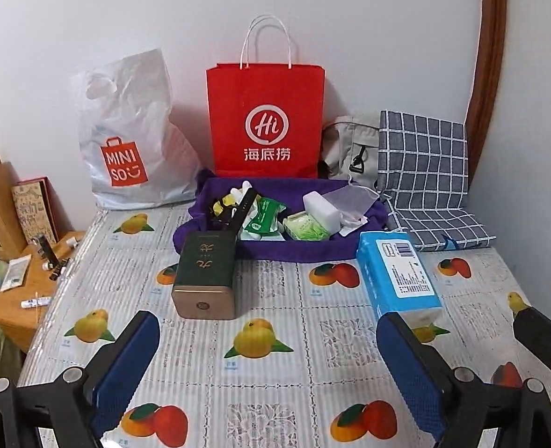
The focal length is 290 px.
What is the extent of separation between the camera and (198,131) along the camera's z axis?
0.662 meters

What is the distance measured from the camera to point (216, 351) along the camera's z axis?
1.114 ft

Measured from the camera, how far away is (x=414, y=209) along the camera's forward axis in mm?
596

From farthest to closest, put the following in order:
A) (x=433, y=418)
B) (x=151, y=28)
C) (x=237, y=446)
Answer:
(x=151, y=28) → (x=237, y=446) → (x=433, y=418)

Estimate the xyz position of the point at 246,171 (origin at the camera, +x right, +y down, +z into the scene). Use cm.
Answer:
(-6.3, -11.3, 61.2)

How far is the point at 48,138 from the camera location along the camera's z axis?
1.967 ft

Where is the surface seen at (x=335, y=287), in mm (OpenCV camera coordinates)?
(94, 98, 436)

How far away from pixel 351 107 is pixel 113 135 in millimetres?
542

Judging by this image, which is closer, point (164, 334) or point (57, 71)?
point (164, 334)

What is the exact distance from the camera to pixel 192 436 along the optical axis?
0.247 meters

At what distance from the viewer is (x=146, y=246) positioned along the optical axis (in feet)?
1.601

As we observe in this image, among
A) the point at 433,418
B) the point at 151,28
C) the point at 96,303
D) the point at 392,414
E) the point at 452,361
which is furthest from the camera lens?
the point at 151,28

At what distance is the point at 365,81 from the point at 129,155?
55.6cm

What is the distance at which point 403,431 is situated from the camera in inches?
9.86

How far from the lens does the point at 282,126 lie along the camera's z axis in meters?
0.554

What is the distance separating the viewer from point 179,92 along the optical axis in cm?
59.8

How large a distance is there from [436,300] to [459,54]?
0.672 m

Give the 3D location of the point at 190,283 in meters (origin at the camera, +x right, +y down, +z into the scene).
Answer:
(-0.109, 0.076, 0.351)

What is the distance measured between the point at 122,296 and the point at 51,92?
0.595m

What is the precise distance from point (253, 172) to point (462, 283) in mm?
480

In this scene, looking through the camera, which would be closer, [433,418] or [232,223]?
[433,418]

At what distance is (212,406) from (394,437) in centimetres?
21.9

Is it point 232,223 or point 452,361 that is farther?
point 232,223
